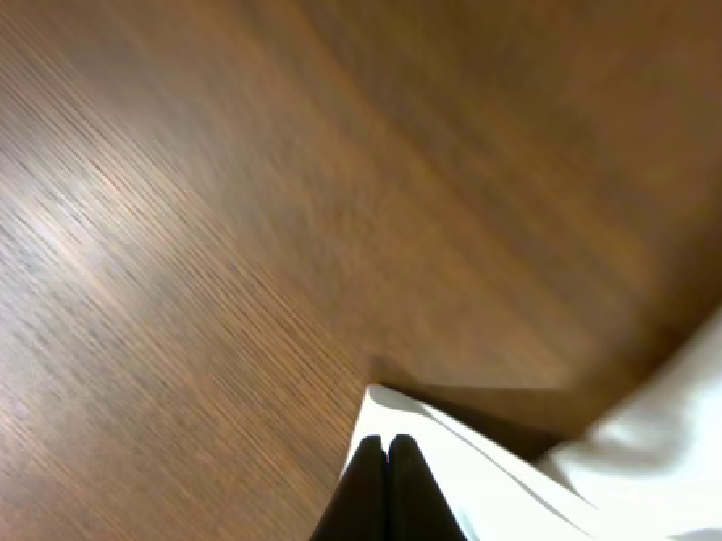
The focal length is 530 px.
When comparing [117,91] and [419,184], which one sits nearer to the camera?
[419,184]

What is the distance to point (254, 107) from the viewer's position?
14.9 cm

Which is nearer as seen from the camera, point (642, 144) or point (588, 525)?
point (642, 144)

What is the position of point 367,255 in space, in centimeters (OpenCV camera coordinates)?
(0.2, -0.4, 14.8)

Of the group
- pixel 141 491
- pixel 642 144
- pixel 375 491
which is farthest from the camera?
pixel 141 491

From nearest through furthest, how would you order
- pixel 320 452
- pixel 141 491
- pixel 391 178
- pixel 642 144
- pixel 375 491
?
pixel 375 491 → pixel 642 144 → pixel 391 178 → pixel 320 452 → pixel 141 491

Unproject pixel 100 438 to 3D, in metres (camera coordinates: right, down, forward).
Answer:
(-0.093, 0.061, 0.193)

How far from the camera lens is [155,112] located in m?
0.16

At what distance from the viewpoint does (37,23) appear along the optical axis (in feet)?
0.54

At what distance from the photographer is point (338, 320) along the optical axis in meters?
0.15

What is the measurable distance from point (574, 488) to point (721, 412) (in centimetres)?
4.4

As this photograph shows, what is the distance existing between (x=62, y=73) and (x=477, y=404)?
6.27 inches

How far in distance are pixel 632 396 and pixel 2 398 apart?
0.716 feet

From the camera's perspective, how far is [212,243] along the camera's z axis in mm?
162

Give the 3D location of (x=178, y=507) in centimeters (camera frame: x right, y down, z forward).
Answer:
(-6.5, 8.5, 19.0)

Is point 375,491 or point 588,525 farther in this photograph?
point 588,525

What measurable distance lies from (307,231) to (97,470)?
126 millimetres

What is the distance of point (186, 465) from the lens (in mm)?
184

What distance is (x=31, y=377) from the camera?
0.20 meters

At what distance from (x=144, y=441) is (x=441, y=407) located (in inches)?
4.23

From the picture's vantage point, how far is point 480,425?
0.488 feet

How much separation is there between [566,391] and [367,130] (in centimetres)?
8.9

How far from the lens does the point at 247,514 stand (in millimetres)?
181
